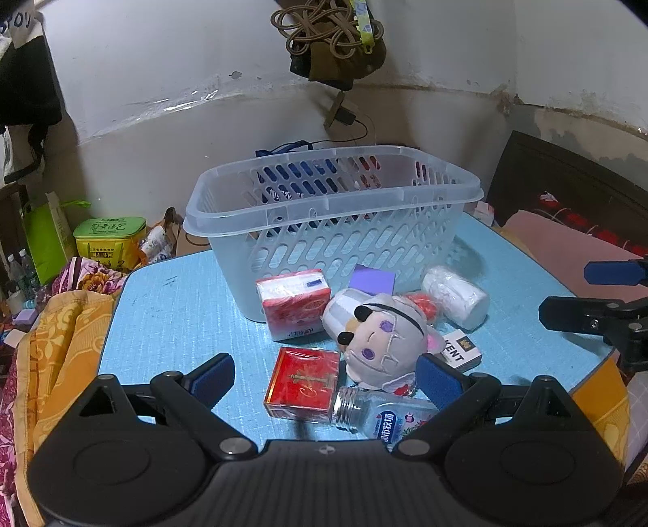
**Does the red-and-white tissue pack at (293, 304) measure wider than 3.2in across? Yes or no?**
No.

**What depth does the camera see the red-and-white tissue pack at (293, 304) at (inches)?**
9.1

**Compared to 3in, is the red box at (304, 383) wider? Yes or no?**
No.

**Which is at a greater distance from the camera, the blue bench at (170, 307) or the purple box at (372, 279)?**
blue bench

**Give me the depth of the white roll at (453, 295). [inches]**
10.6

